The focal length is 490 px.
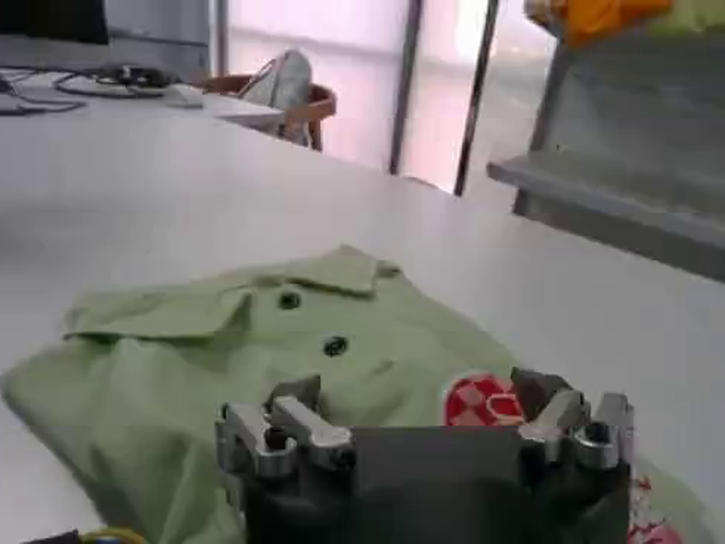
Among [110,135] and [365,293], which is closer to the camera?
[365,293]

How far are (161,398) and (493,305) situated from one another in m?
0.258

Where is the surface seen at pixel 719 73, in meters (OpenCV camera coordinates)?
(0.874, -0.487, 1.117)

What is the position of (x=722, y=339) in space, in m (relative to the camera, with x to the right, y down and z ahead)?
(0.298, 0.055, 0.375)

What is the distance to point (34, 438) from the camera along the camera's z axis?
0.234m

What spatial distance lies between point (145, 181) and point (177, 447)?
44.9cm

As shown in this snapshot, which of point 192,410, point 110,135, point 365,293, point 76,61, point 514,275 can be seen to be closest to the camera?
point 192,410

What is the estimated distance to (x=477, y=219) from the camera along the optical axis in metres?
0.582

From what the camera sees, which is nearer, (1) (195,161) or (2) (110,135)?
(1) (195,161)

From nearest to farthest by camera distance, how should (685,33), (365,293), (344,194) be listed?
(365,293)
(344,194)
(685,33)

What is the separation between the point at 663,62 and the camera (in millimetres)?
1189

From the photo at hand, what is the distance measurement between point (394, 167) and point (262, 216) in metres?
1.671

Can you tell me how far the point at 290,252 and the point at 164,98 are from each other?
807mm

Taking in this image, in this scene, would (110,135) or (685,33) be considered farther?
(685,33)

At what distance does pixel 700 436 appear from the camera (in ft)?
0.875

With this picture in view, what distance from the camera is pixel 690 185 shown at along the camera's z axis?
1.169 metres

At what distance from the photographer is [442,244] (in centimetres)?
49.9

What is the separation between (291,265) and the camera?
1.261 ft

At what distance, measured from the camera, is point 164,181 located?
0.590m

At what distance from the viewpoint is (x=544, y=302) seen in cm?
40.2

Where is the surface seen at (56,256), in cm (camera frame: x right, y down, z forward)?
(-23.2, -1.2, 39.4)

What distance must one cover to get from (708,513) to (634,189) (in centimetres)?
103.6

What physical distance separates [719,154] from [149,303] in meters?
1.377
